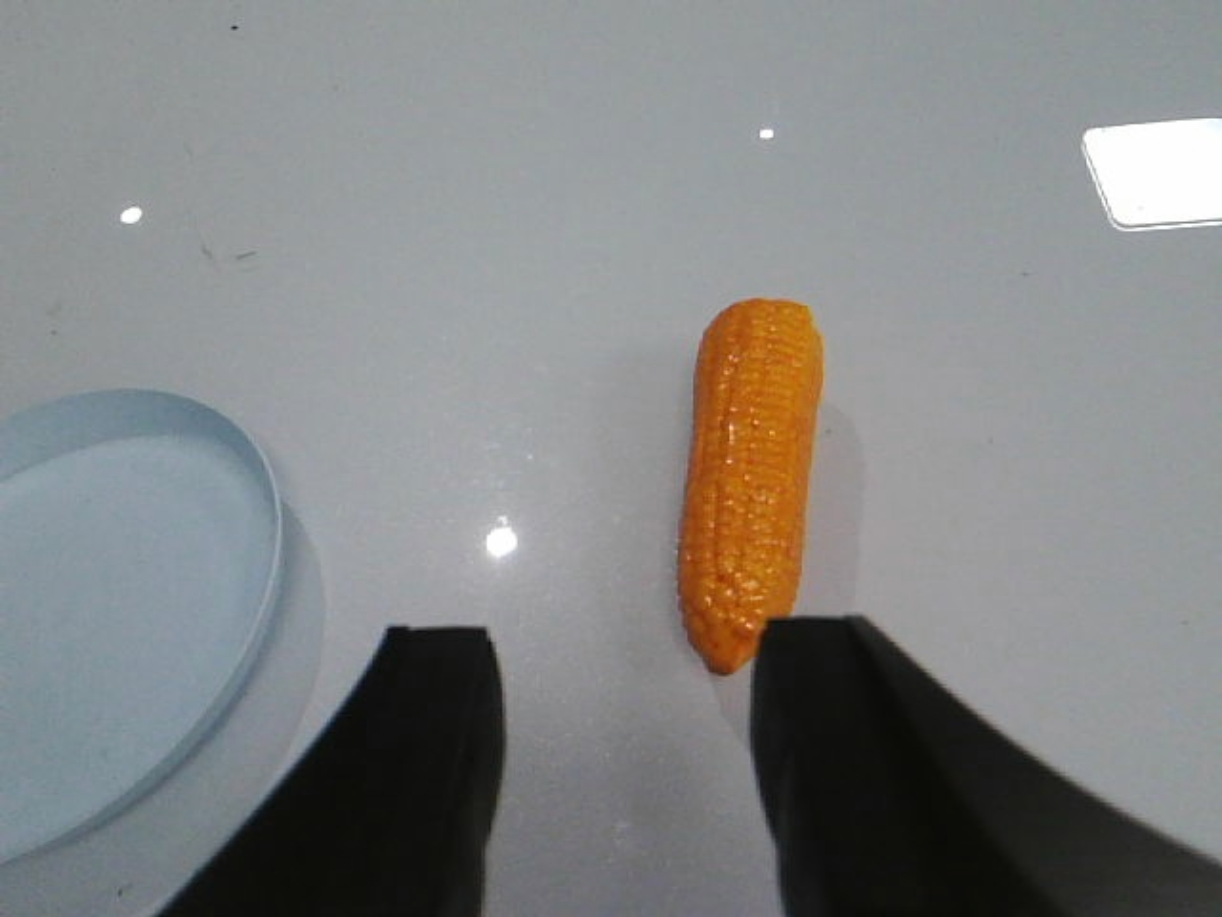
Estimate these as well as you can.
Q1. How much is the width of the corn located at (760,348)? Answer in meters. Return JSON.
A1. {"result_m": 0.038}

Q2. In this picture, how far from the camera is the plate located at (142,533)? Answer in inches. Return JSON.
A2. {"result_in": 14.3}

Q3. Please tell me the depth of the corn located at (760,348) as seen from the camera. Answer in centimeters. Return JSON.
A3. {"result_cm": 31.8}

